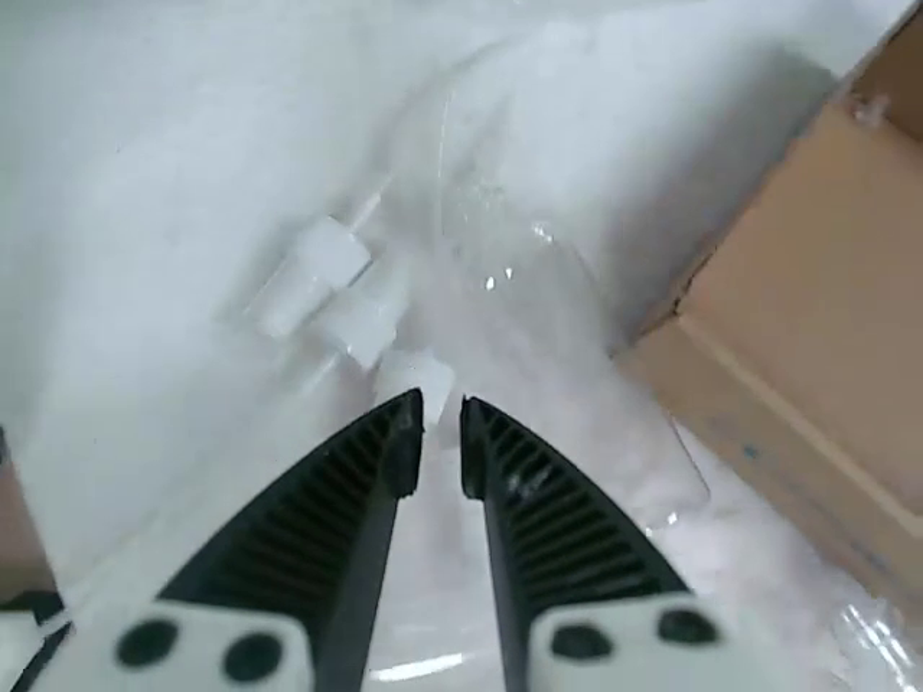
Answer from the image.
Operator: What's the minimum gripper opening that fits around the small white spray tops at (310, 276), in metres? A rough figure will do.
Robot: Close to 0.02 m.
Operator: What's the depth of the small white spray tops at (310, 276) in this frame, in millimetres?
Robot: I'd estimate 234 mm.
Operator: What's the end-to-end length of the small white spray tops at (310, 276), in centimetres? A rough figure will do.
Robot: 5 cm or so.
